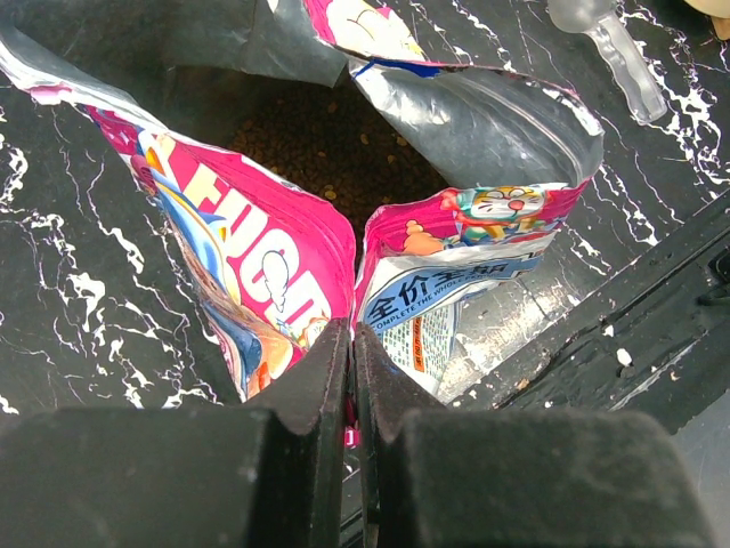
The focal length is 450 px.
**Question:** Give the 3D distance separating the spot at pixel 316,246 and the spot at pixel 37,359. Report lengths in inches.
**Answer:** roughly 16.3 inches

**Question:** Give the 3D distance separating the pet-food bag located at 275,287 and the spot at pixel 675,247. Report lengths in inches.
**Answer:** roughly 18.5 inches

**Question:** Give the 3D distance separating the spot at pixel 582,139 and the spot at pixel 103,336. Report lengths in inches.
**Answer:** roughly 17.3 inches

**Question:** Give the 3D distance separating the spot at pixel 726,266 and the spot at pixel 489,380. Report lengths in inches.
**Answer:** roughly 10.6 inches

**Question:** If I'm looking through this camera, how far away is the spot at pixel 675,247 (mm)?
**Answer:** It's 454 millimetres away.

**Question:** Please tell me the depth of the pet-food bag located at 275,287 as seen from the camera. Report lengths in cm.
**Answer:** About 14.8 centimetres from the camera.

